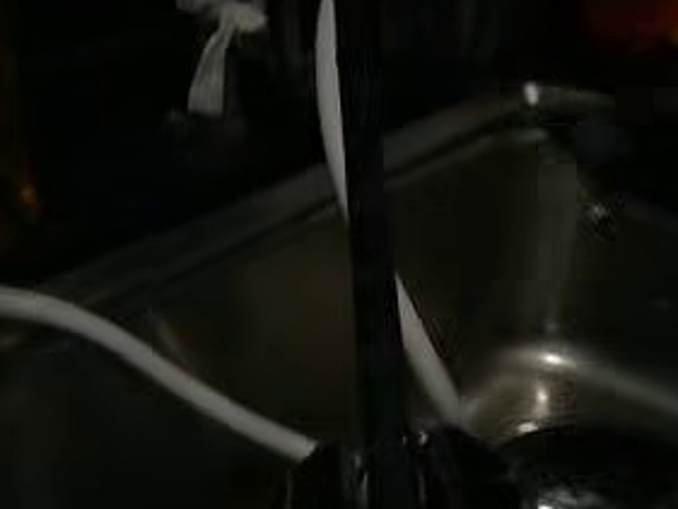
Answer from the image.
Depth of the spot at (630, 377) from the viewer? 0.660 m
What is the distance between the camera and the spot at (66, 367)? 0.402 m
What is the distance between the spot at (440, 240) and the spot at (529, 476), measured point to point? 0.155 m
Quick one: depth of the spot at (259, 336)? 0.497 m
